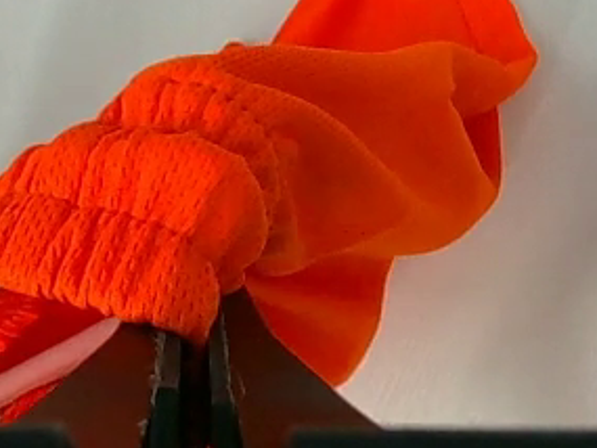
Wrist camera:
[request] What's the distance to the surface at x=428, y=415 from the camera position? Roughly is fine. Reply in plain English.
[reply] The camera is 440 millimetres from the surface at x=428, y=415.
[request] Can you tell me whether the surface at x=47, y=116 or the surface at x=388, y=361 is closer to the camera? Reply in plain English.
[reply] The surface at x=388, y=361 sits closer.
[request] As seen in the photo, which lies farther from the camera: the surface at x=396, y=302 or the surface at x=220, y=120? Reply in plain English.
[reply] The surface at x=396, y=302 is deeper.
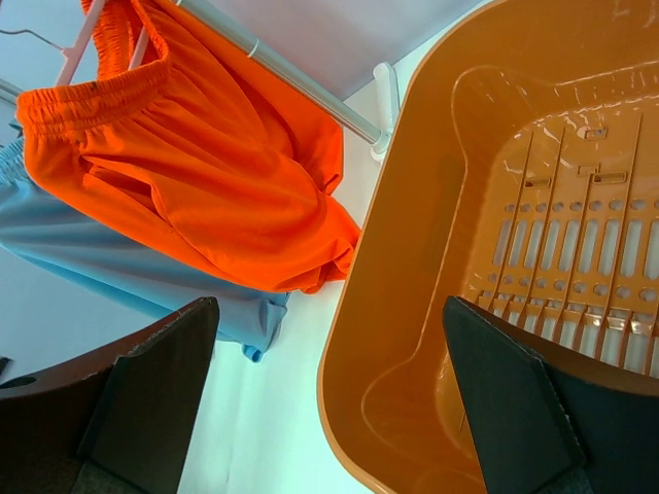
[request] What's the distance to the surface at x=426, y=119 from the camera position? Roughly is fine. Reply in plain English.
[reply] The camera is 379 millimetres from the surface at x=426, y=119.
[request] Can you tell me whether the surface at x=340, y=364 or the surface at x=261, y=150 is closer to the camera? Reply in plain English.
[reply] The surface at x=340, y=364 sits closer.
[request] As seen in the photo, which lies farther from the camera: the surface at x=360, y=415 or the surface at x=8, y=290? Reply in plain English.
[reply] The surface at x=8, y=290 is deeper.
